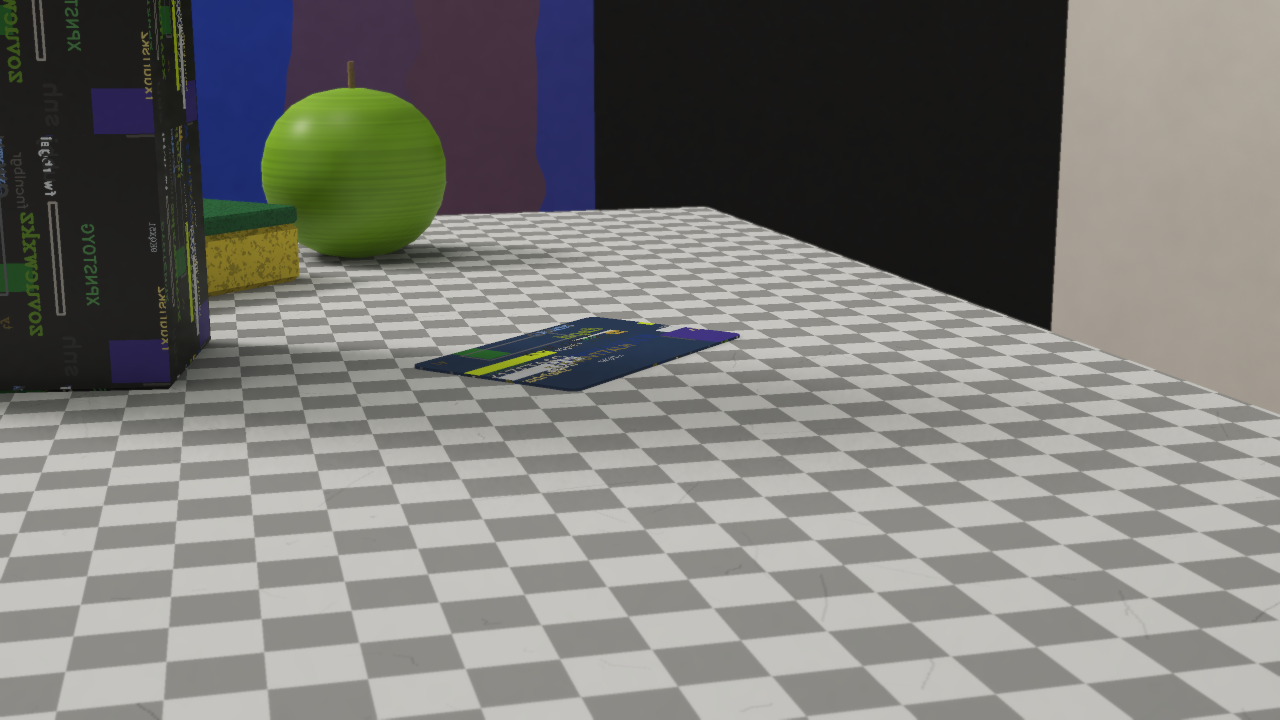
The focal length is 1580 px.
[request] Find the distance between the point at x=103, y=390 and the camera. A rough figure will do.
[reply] ~40 cm
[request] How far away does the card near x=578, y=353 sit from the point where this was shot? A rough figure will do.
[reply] ~44 cm
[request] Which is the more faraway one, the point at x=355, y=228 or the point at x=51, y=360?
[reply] The point at x=355, y=228
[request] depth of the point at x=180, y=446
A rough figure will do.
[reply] ~34 cm
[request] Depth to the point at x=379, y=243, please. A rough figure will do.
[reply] ~60 cm
